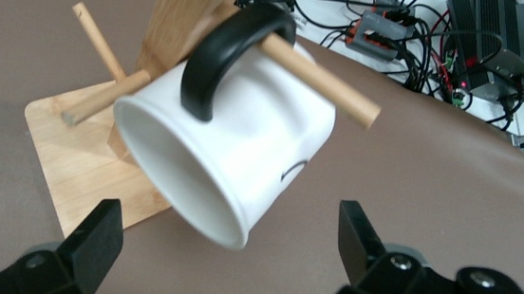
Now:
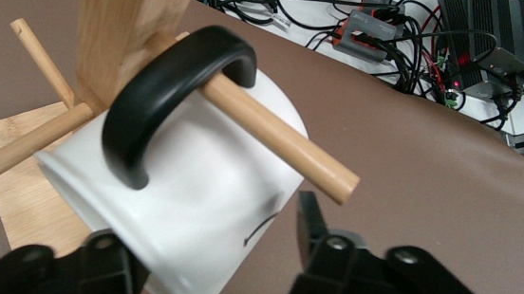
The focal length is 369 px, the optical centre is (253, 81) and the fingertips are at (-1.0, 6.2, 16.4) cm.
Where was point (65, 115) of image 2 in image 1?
[128, 80]
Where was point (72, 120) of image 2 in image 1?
[135, 83]
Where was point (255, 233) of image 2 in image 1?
[290, 172]
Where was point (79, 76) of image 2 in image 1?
[145, 45]
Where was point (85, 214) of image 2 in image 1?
[153, 151]
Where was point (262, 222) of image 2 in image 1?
[296, 163]
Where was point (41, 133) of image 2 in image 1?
[109, 92]
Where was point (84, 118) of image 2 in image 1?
[144, 82]
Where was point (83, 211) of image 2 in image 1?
[150, 150]
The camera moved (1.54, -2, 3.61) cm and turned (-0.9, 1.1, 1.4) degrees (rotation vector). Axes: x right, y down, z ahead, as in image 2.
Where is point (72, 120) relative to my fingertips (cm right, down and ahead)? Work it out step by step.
Match in image 1: (135, 83)
Lens distortion: small
With the camera's turn undone = (135, 83) rotated by (0.9, -1.1, -1.4) degrees = (127, 80)
Shift in x = 127 - 72 = 55 px
Pixels from centre = 127 - 253 = -126 px
Depth = (focal length * move right - pixels from centre * move ahead) / shift = (369 * 1.54 - (-126) * 3.61) / 55 = (568.26 - (-454.86)) / 55 = 1023.12 / 55 = 18.6 cm
Right of the camera = (x - centre x) * depth / focal length = (72 - 253) * 18.6 / 369 = -9.1 cm
Down from the camera = (y - centre y) * depth / focal length = (120 - 81) * 18.6 / 369 = 2.0 cm
From the fingertips = (right, down, depth) - fingertips = (-9.1, 2.0, 18.6) - (-1.0, 6.2, 16.4) = (-8.1, -4.2, 2.2) cm
Is that point where the fingertips would close? no
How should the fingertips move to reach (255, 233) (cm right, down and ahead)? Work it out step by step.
Match in image 1: (290, 172)
Lens distortion: small
With the camera's turn undone = (290, 172) rotated by (0.9, -1.1, -1.4) degrees = (285, 165)
Shift in y = 165 - 233 = -68 px
Pixels from centre = 165 - 81 = 84 px
Depth = (focal length * move down - pixels from centre * move ahead) / shift = (369 * (-2) - 84 * 3.61) / (-68) = (-738 - 303.24) / (-68) = -1041.24 / (-68) = 15.3 cm
Right of the camera = (x - centre x) * depth / focal length = (255 - 253) * 15.3 / 369 = 0.1 cm
Down from the camera = (y - centre y) * depth / focal length = (233 - 81) * 15.3 / 369 = 6.3 cm
From the fingertips = (right, down, depth) - fingertips = (0.1, 6.3, 15.3) - (-1.0, 6.2, 16.4) = (1.1, 0.1, -1.1) cm
Is that point where the fingertips would close? yes
